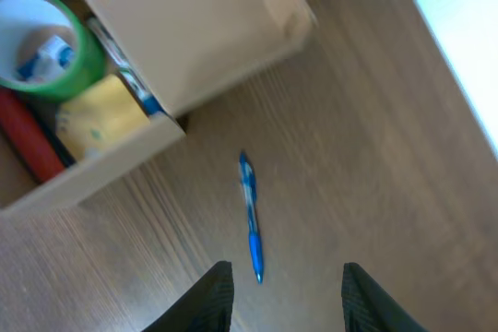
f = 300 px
Compute the distance along the gripper's forward axis from the finger tips to the green tape roll near x=85, y=72. A rough figure will do. Don't use digits. Answer: two hundred seventeen millimetres
In the image seen by the wrist camera, must the arm shift upward or downward to aim at the green tape roll near x=85, y=72? Answer: up
Given the gripper's current pointing direction, how far ahead of the fingertips is the blue pen near x=249, y=181? A rough figure will do. Don't use digits. Answer: two hundred twenty-six millimetres
